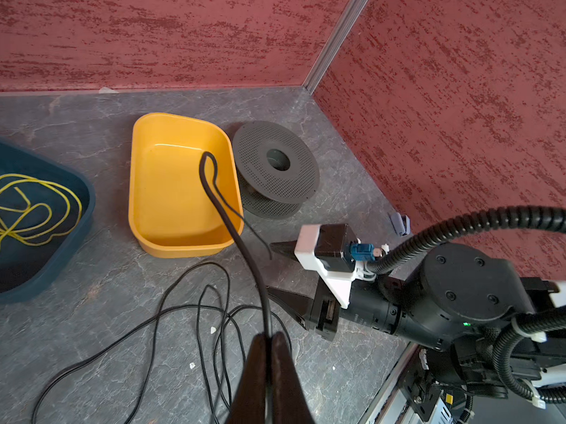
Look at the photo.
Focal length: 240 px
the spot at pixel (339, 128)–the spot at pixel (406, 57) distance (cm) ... 26.1
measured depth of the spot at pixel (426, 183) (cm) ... 71.0
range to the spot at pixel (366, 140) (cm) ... 79.6
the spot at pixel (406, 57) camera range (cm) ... 65.3
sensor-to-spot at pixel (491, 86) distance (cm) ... 55.8
